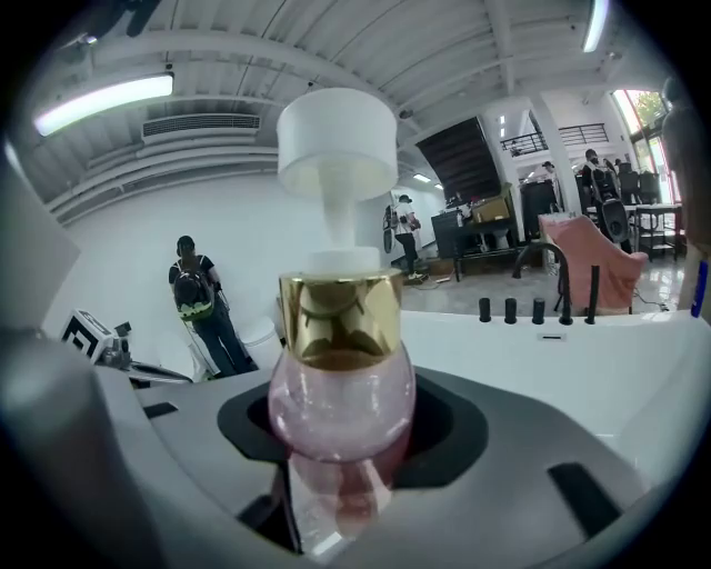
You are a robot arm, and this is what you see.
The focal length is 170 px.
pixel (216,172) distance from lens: 1.6 metres
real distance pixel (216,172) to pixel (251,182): 0.5 metres
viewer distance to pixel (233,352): 1.4 metres
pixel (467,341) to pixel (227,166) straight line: 3.1 metres
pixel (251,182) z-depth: 2.0 metres
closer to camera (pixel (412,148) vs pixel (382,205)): Pixel (412,148)
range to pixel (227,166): 1.7 metres
